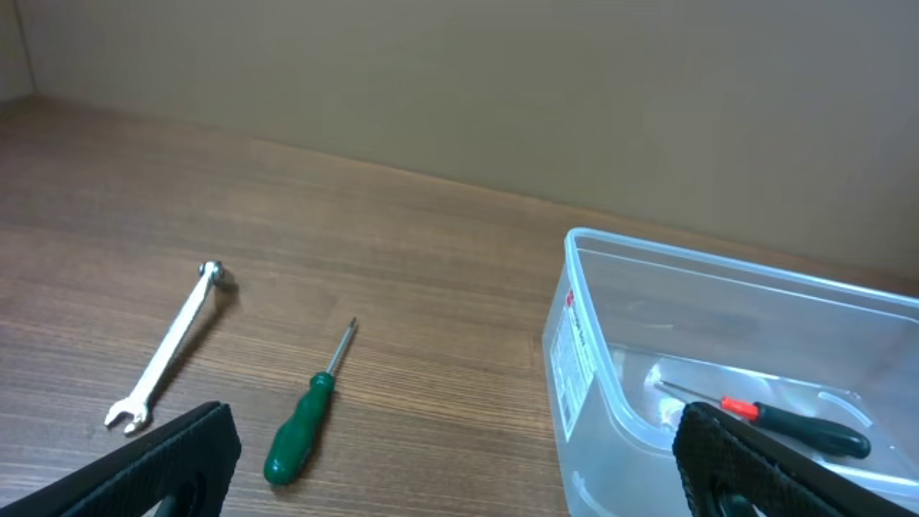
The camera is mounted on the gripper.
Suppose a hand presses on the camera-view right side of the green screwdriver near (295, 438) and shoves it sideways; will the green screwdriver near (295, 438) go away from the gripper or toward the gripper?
away from the gripper
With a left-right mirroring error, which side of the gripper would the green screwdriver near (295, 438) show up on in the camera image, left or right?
right
